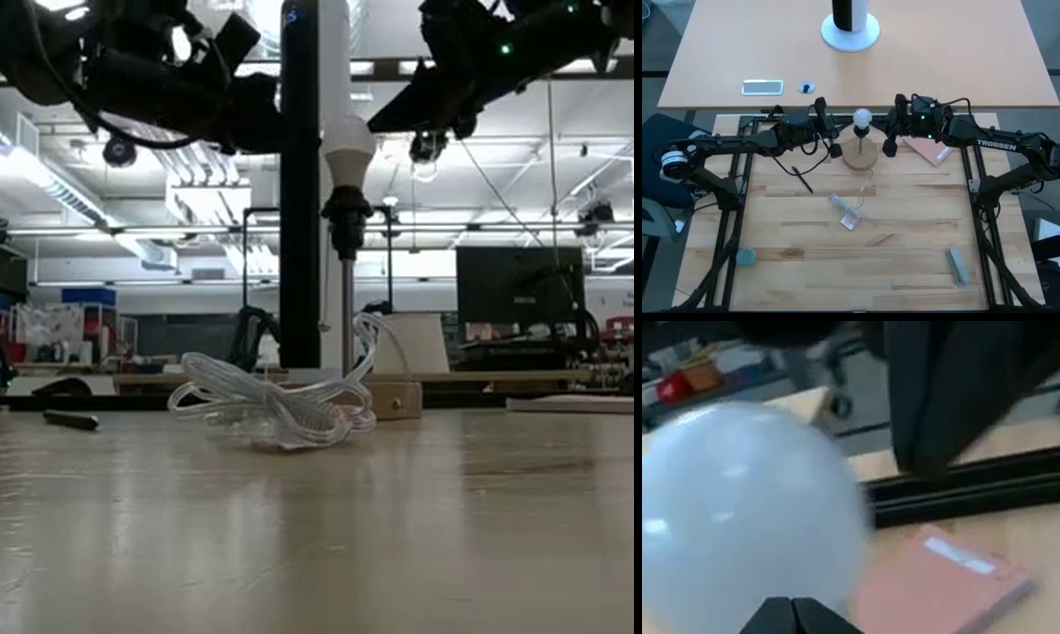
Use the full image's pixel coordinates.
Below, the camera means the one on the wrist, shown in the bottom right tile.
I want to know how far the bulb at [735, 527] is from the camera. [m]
0.106
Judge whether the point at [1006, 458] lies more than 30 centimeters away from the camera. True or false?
true
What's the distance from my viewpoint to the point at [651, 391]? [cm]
279.8
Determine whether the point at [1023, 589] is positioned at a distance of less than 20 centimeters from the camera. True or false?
false
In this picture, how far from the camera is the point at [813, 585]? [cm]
11.1
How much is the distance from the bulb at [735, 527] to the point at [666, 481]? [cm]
1.9
